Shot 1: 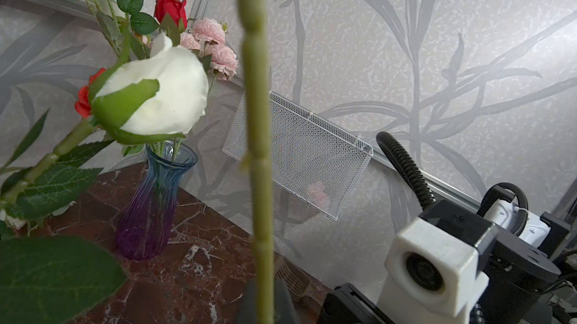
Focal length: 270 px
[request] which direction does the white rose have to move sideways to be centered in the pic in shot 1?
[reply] Right
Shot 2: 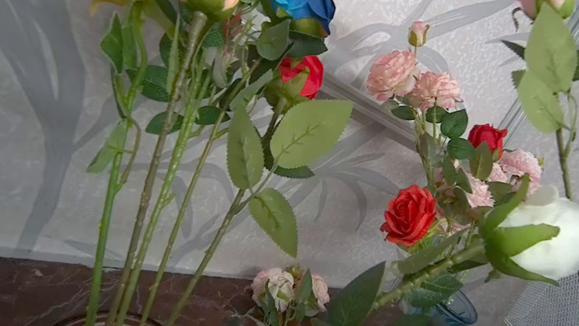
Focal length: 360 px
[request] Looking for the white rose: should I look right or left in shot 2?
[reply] Right
